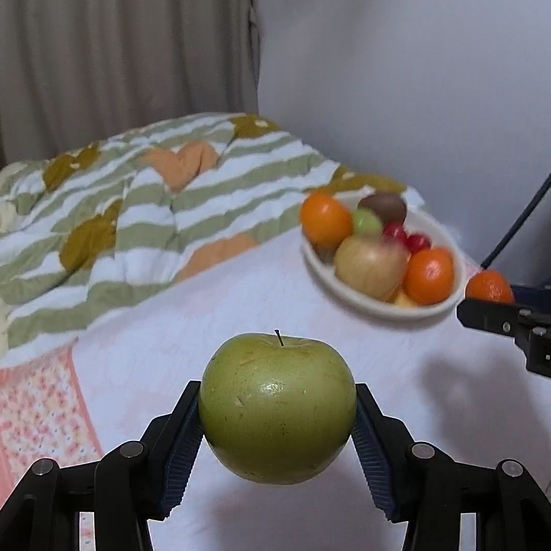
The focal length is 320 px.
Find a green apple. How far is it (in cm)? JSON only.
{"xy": [276, 398], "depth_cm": 8.3}
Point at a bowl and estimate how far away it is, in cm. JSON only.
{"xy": [420, 221], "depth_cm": 38.5}
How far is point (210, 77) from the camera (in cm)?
110.3
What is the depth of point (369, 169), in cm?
94.6
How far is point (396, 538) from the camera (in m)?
0.187
